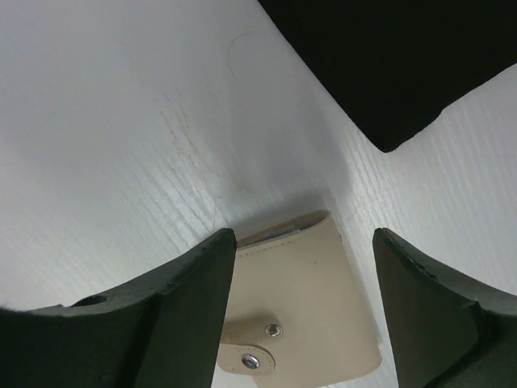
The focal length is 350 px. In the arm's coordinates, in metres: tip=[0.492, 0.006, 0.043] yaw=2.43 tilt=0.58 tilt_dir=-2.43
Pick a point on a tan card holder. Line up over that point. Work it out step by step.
Tan card holder: at (297, 339)
Going straight down, the gripper lands at: (299, 217)
Error right in the image ≈ -0.002 m
Error up in the image ≈ -0.065 m
Image right, in the arm's axes = (cos(yaw), sin(yaw)) = (cos(2.43), sin(2.43)) = (-0.757, 0.653)
Image up, in the arm's axes = (-sin(yaw), cos(yaw)) = (-0.653, -0.757)
Move = error right · image right + error up · image up = -0.002 · (-0.757, 0.653) + (-0.065) · (-0.653, -0.757) = (0.044, 0.048) m
Goal = tip + move = (0.492, 0.006) + (0.044, 0.048) = (0.536, 0.054) m
Distance to move = √(0.044² + 0.048²) = 0.065 m
Lined up before moving (within 0.02 m)? 0.065 ≥ 0.02, so no
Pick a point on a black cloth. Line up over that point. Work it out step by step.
Black cloth: at (397, 54)
Going straight down, the gripper lands at: (299, 217)
Error right in the image ≈ 0.043 m
Error up in the image ≈ 0.074 m
Image right, in the arm's axes = (cos(yaw), sin(yaw)) = (cos(2.43), sin(2.43)) = (-0.757, 0.653)
Image up, in the arm's axes = (-sin(yaw), cos(yaw)) = (-0.653, -0.757)
Move = error right · image right + error up · image up = 0.043 · (-0.757, 0.653) + 0.074 · (-0.653, -0.757) = (-0.081, -0.028) m
Goal = tip + move = (0.492, 0.006) + (-0.081, -0.028) = (0.411, -0.022) m
Distance to move = √((-0.081)² + (-0.028)²) = 0.086 m
Lined up before moving (within 0.02 m)? 0.086 ≥ 0.02, so no
